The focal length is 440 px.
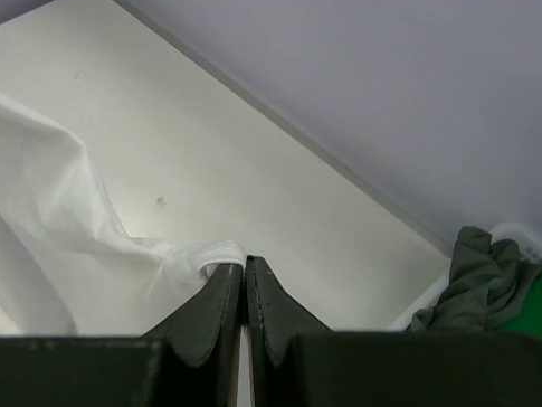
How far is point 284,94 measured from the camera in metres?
0.777

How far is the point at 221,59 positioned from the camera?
2.696 feet

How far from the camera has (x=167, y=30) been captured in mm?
861

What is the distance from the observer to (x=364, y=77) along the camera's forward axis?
0.656m

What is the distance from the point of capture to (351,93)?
0.687 metres

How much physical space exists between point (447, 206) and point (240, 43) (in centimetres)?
43.8

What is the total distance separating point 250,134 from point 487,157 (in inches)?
14.43

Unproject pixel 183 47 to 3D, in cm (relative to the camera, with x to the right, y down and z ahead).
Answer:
(-17.0, -30.4, 84.7)

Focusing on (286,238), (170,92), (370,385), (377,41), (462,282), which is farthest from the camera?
(170,92)

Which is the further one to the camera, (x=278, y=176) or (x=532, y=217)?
(x=278, y=176)

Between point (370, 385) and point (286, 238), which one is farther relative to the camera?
point (286, 238)

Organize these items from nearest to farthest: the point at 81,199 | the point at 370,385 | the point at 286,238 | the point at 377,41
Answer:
the point at 370,385, the point at 81,199, the point at 377,41, the point at 286,238

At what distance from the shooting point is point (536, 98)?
52.9 centimetres

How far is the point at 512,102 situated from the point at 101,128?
593 millimetres

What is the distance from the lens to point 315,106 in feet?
2.455

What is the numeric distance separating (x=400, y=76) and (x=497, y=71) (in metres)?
0.123

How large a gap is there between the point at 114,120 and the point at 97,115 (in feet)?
0.094

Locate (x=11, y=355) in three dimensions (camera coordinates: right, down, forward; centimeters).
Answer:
(-1.9, 1.1, 3.1)

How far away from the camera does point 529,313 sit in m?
0.561

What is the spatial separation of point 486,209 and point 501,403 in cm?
69.9

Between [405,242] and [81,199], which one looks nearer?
[81,199]

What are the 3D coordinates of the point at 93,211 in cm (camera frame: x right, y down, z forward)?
(-9.2, 0.4, 22.1)

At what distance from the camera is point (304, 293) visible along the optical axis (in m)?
0.633
